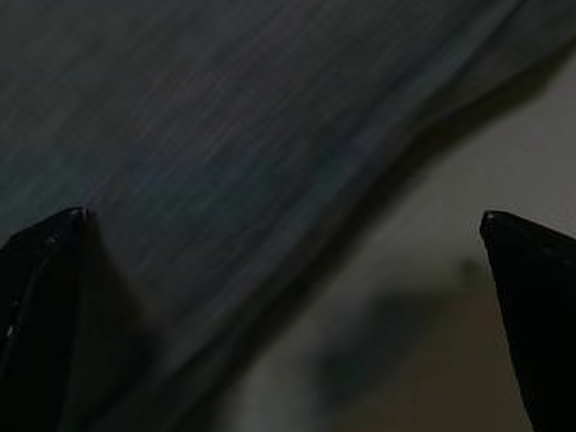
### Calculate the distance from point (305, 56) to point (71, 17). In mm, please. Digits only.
41

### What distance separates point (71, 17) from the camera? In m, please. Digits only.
0.110

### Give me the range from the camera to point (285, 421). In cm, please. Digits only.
16.7

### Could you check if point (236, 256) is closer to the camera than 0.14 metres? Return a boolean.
True

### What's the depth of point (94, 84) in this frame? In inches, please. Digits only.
4.3

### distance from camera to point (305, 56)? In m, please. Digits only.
0.109

